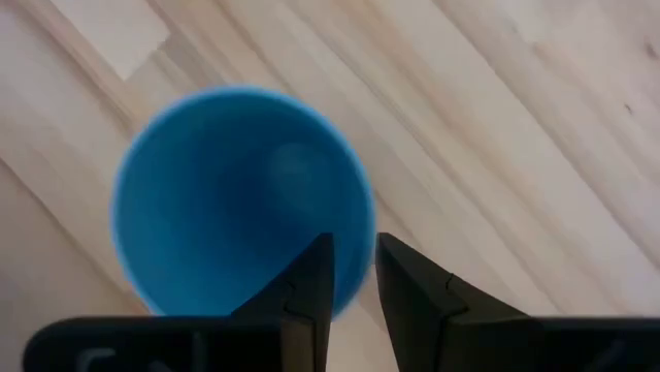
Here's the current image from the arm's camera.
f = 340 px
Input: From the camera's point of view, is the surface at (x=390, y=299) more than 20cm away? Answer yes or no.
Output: No
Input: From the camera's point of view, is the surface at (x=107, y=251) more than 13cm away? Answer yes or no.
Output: Yes
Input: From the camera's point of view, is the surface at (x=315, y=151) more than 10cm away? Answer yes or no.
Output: Yes
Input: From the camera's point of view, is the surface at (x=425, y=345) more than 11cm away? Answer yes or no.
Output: No
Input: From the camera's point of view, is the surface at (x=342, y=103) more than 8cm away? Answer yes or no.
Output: Yes
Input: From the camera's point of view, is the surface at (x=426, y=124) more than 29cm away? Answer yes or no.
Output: No
